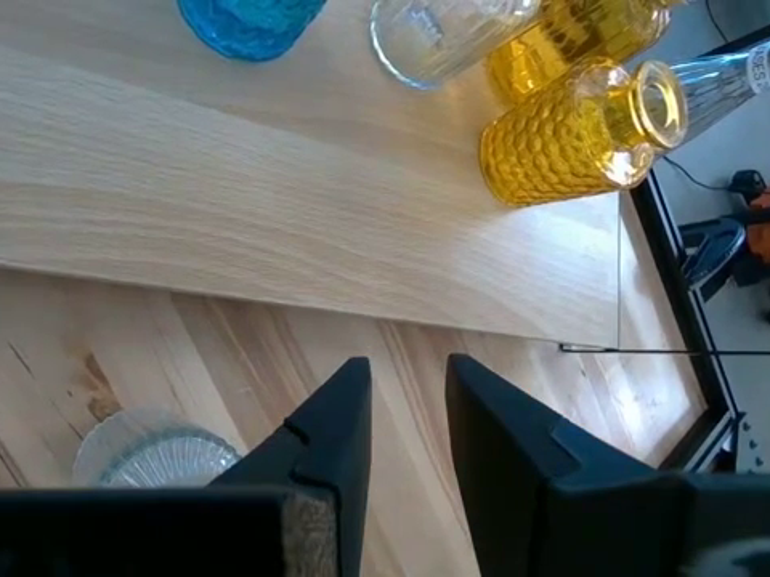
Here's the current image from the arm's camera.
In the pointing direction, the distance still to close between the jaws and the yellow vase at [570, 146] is 0.182m.
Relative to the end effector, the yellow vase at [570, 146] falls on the right.
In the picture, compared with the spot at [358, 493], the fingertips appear higher.
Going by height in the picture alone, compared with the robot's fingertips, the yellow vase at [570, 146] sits higher.
